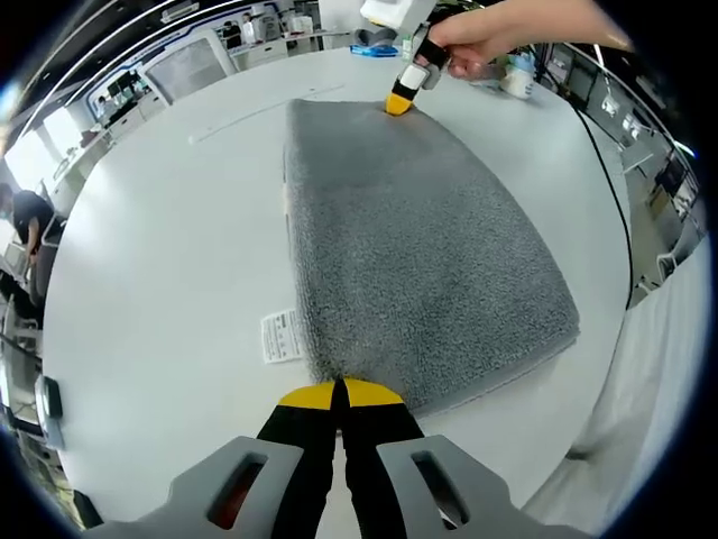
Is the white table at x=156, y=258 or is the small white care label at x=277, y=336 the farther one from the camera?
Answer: The farther one is the white table.
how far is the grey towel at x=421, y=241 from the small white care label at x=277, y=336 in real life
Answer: Close to 10.8 cm.
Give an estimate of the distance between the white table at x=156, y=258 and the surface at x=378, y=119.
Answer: About 27.8 cm, straight-line.
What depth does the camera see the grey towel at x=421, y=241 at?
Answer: The camera is 14.7 cm from the grey towel at x=421, y=241.
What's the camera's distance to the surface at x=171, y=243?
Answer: Looks like 18.3 cm.
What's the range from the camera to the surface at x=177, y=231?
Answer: 18.9 cm, roughly.
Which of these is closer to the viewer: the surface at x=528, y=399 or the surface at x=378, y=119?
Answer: The surface at x=528, y=399 is closest.
